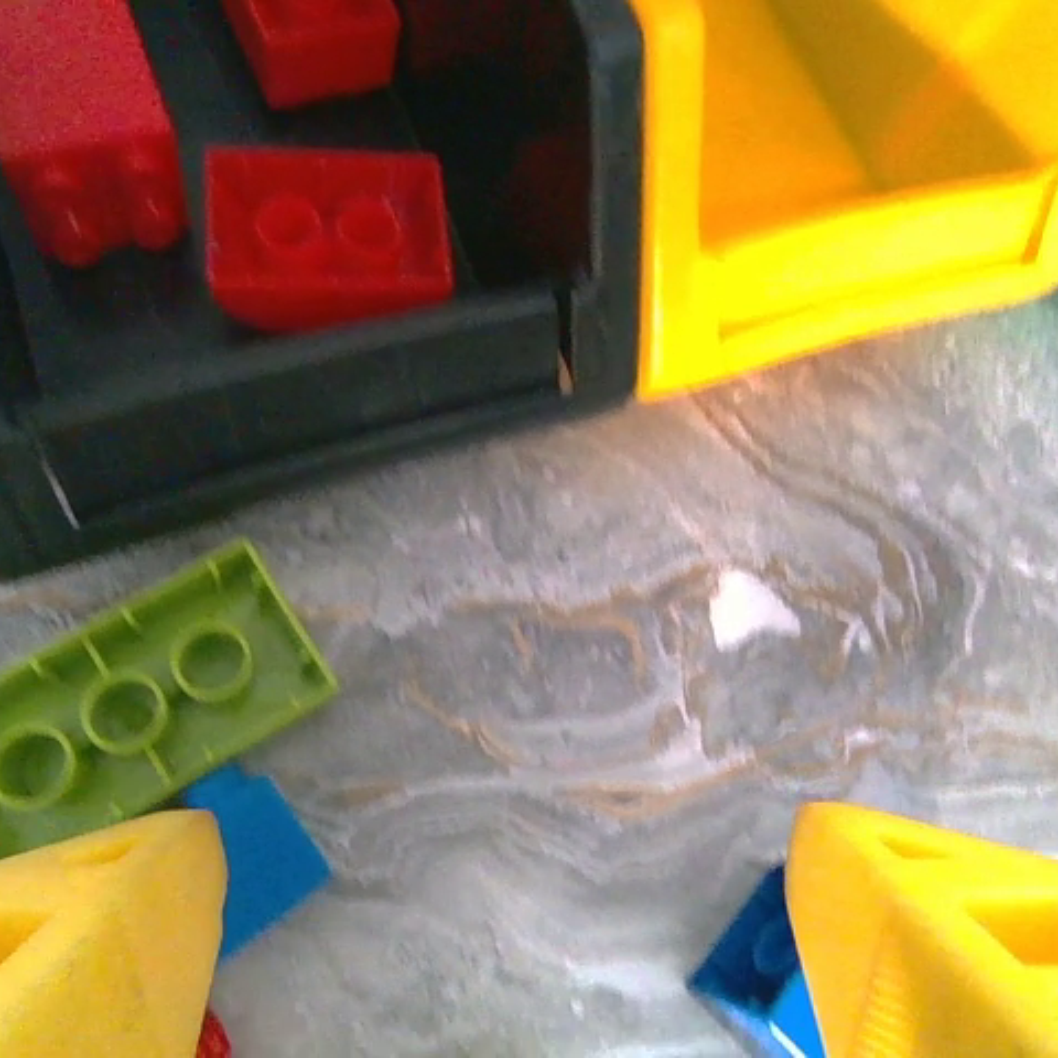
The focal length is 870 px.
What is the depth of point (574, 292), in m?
0.154
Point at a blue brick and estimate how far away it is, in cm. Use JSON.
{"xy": [263, 847], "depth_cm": 13.1}
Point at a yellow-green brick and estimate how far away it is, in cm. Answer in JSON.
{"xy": [104, 706], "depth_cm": 14.4}
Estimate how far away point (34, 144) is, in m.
0.157
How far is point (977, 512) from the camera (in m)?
0.216
